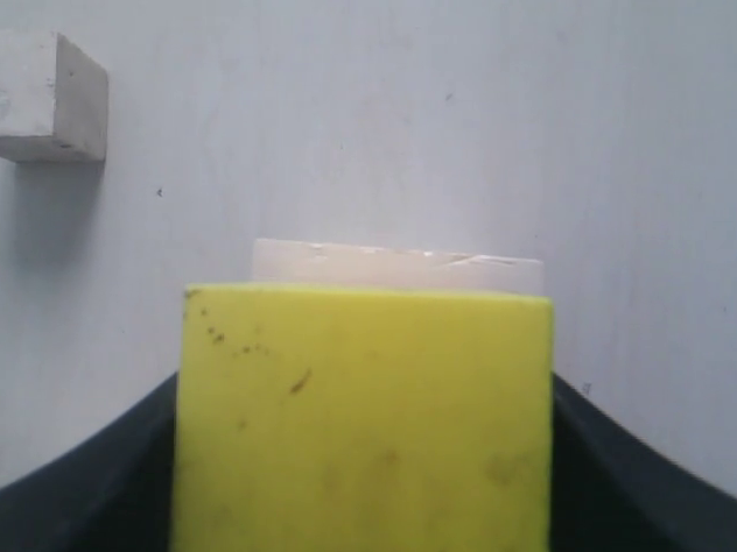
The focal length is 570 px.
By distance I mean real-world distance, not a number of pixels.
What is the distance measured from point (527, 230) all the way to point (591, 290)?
35mm

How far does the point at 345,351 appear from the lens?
0.09 metres

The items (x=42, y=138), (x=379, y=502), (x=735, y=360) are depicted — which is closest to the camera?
(x=379, y=502)

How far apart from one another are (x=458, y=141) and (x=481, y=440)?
170mm

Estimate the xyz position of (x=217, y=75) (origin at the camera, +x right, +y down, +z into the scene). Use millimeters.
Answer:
(-64, -85, 241)

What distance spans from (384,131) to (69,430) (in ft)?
0.58

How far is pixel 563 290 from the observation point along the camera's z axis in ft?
0.76

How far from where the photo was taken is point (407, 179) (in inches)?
9.30

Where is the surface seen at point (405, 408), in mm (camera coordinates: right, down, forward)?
(6, 20, 87)

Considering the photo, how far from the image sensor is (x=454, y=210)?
23.5cm

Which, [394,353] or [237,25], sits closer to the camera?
[394,353]

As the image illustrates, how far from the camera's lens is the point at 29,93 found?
20.4cm

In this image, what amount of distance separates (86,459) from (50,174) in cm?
20.0

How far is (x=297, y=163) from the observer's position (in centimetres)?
23.8

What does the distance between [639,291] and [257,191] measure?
0.525 feet

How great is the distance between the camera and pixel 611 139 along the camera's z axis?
234 mm

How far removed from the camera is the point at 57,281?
0.24 m

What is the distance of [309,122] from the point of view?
239 mm

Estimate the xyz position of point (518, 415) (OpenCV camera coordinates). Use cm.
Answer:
(2.3, 2.1, 8.9)

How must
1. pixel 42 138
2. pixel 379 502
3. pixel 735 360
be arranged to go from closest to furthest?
pixel 379 502 < pixel 42 138 < pixel 735 360

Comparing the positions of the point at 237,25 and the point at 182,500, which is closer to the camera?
the point at 182,500

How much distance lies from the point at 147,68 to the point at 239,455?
20.7 centimetres

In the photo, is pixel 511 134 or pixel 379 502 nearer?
pixel 379 502
